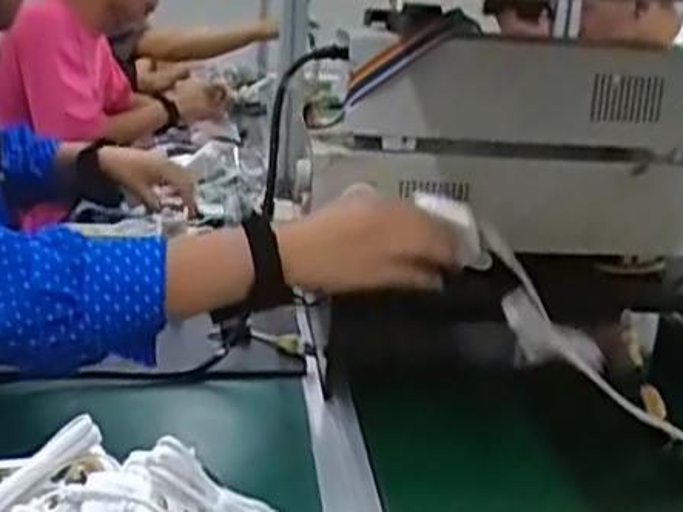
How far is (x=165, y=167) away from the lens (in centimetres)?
128.2

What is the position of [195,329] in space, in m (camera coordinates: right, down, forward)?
(-0.141, 0.071, 0.924)

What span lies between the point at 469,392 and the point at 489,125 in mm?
402

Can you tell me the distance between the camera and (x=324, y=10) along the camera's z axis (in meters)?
1.589

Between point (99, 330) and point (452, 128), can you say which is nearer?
point (99, 330)

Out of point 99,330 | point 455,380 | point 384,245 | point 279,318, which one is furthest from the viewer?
point 455,380

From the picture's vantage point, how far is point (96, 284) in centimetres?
70.7

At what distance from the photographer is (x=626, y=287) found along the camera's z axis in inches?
35.68

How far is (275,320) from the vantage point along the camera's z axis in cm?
100.9

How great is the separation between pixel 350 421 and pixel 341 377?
0.224 ft

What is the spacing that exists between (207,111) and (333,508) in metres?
1.635

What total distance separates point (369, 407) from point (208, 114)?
4.104ft

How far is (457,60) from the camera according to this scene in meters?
0.840

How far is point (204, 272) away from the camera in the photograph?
2.164 ft

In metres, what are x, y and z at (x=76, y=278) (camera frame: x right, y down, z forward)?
(-0.191, 0.016, 0.691)

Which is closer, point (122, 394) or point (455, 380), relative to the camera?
point (122, 394)

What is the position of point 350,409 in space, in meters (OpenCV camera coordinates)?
(0.008, 0.128, 0.797)

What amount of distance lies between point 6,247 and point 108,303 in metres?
0.086

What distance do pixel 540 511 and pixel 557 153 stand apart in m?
0.332

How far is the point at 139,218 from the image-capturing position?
1316 millimetres

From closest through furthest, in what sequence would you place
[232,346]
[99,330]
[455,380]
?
1. [99,330]
2. [232,346]
3. [455,380]

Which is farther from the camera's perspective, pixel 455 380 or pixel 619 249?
pixel 455 380

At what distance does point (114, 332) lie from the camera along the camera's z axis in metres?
0.702
